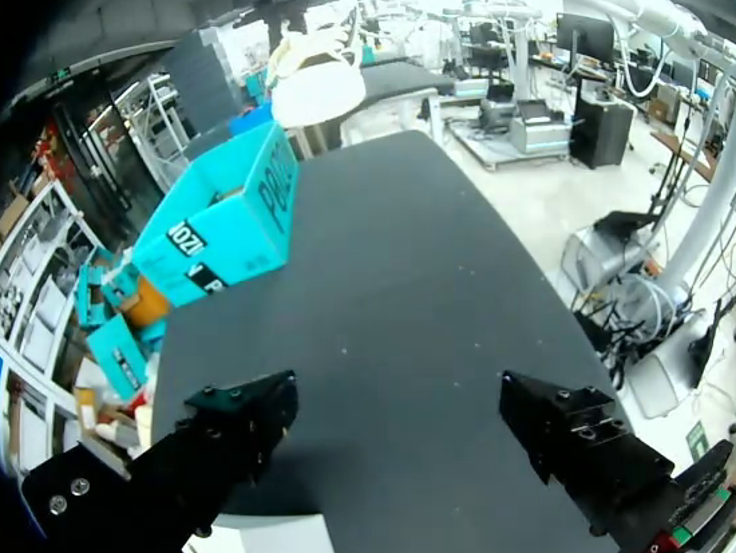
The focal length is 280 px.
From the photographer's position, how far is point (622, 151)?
4.634 ft

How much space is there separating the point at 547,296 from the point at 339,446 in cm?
31.8

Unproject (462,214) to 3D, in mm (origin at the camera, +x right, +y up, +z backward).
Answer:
(158, 105, -452)

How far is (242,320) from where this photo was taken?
1.403 feet

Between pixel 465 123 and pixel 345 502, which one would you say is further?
pixel 465 123

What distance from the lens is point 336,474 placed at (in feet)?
0.827

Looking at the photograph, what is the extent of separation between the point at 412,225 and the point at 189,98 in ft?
5.477

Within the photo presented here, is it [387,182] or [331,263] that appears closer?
[331,263]

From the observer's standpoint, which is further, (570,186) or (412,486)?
(570,186)

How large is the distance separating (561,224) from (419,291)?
1402 millimetres

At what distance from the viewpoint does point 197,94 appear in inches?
46.46

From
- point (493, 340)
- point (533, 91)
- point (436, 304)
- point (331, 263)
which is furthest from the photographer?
point (533, 91)

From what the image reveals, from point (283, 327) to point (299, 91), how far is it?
310 millimetres

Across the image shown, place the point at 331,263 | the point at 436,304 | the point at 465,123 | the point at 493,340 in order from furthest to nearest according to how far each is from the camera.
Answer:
the point at 465,123
the point at 331,263
the point at 436,304
the point at 493,340

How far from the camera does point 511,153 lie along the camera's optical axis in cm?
171.3

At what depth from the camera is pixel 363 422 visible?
28.5cm

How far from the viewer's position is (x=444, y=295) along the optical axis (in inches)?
14.27

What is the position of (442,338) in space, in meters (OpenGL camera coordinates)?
(0.088, -0.074, -0.326)

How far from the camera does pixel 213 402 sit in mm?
71

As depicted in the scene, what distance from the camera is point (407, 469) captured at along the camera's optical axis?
0.240m

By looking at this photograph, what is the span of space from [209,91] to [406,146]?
4.537 ft

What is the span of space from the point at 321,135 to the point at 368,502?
148.0 cm

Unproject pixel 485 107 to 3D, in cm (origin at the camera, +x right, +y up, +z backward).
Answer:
(97.3, 147.0, -197.9)
